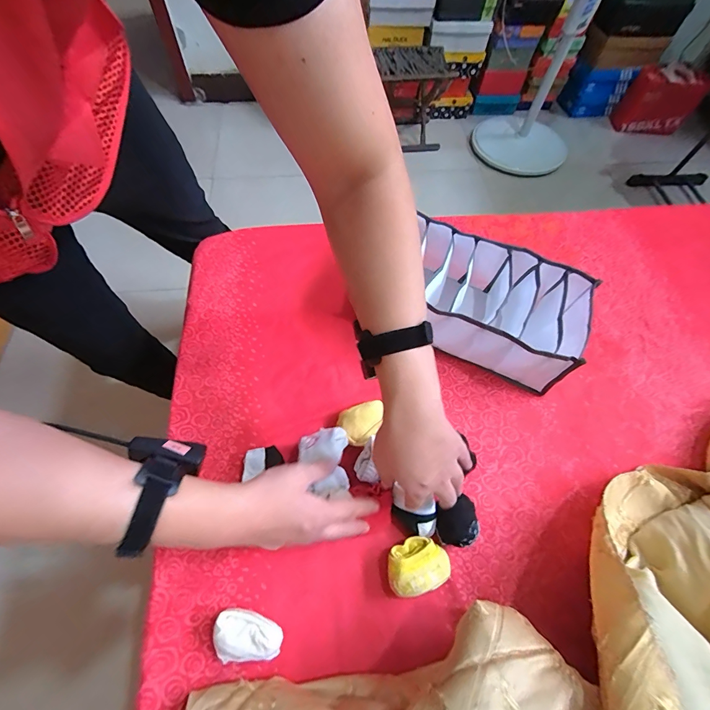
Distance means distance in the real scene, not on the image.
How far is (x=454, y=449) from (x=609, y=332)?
1.611ft

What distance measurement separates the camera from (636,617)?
33.1 centimetres

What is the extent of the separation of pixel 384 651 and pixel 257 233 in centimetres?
71.5

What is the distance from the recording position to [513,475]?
1.799 ft

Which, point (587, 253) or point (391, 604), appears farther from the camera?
point (587, 253)

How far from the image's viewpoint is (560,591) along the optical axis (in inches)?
18.89

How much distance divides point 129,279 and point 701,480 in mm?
1464

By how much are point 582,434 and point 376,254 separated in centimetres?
49.5

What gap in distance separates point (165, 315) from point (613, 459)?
1284 millimetres

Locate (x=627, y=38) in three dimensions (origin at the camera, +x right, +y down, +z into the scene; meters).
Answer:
(1.266, -1.475, 1.655)

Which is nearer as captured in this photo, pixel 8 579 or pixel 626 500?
pixel 626 500

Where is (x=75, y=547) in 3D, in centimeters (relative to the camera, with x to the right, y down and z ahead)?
(-86.9, 59.7, 109.4)

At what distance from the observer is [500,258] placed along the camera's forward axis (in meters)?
0.634

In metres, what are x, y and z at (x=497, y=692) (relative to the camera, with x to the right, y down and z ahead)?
(0.121, 0.288, 0.307)

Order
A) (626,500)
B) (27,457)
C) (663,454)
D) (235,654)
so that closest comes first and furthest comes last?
(27,457) → (235,654) → (626,500) → (663,454)

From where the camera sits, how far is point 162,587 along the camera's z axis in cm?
44.2

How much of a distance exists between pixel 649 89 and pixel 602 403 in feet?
6.337

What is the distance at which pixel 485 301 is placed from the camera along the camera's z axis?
0.692 meters

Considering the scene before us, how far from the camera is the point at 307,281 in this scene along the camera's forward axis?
2.246 ft

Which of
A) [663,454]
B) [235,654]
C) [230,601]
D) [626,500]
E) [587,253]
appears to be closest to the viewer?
[235,654]

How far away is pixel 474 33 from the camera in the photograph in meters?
1.471

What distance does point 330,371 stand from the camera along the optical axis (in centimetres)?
61.0

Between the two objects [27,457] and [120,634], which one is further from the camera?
[120,634]
